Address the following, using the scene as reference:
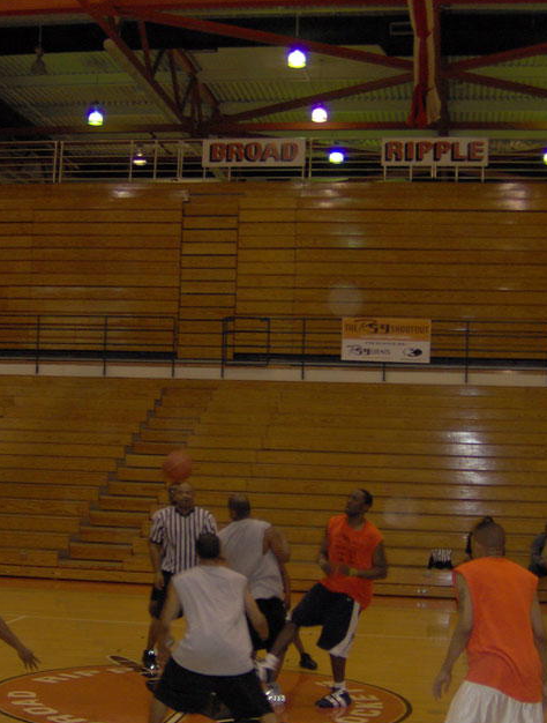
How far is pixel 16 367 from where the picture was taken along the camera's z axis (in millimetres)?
20492

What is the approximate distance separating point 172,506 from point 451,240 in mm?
13548

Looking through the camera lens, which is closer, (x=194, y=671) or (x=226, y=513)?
(x=194, y=671)

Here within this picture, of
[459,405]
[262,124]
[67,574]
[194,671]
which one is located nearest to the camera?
[194,671]

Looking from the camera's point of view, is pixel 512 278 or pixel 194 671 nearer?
pixel 194 671

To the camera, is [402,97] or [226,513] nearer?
[226,513]

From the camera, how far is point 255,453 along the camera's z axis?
17.3 m

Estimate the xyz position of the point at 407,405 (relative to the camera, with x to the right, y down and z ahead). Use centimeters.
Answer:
(235, 79, 1836)

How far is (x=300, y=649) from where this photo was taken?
953 centimetres

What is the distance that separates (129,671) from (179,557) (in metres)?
1.35

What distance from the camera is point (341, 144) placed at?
2870 centimetres

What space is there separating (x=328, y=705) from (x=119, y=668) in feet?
7.17

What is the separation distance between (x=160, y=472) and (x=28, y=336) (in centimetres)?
601

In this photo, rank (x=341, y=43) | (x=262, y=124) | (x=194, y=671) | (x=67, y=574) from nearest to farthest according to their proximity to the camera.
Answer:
(x=194, y=671)
(x=67, y=574)
(x=341, y=43)
(x=262, y=124)

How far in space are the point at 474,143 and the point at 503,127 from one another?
4.66 m

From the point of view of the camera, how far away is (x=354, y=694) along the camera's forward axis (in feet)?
27.6

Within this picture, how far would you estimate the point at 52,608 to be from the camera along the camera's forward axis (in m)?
12.5

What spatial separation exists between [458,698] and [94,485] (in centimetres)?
1253

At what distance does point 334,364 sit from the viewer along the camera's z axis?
1984 cm

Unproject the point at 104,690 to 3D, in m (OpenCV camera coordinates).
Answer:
(-1.37, 2.66, 8.20)

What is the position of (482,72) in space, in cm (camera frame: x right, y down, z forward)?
(480, -662, 2476)

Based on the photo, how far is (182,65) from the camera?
2455 centimetres

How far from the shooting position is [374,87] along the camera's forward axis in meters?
22.2
